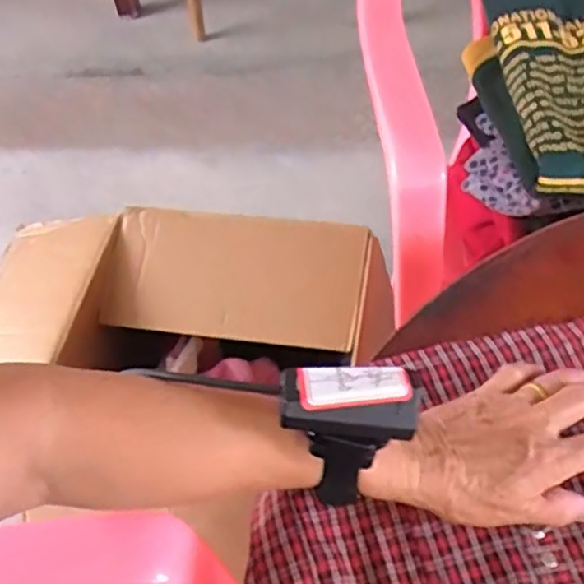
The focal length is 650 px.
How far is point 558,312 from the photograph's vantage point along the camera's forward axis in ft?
1.56

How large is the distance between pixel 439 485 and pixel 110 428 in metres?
0.18

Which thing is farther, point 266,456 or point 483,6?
point 483,6

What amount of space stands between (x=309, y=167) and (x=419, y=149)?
0.86 metres

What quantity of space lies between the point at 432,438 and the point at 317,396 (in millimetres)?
88

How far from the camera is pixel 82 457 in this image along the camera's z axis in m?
0.31

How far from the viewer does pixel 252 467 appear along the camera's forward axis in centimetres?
34.5

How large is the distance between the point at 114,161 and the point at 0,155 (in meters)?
0.31

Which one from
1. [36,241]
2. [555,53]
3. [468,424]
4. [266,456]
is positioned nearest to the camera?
[266,456]

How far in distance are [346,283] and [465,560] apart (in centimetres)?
44.1

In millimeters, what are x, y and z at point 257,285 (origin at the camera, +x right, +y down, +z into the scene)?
(-40, -7, 772)

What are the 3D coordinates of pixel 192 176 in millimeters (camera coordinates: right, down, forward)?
(-200, -229, 1342)

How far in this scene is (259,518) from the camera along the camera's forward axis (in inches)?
15.50

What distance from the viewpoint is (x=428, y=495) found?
1.165ft

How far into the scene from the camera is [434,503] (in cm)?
35.7

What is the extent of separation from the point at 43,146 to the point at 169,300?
81.3 centimetres

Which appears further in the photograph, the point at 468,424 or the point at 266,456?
the point at 468,424

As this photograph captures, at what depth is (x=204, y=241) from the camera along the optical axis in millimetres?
793

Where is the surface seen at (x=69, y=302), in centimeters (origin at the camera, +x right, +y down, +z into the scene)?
(-26.9, 1.4, 79.2)

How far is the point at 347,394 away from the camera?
32.3cm

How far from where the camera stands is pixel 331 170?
4.619 ft

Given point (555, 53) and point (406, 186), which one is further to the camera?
point (555, 53)

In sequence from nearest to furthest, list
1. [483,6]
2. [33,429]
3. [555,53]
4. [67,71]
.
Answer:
[33,429] < [555,53] < [483,6] < [67,71]
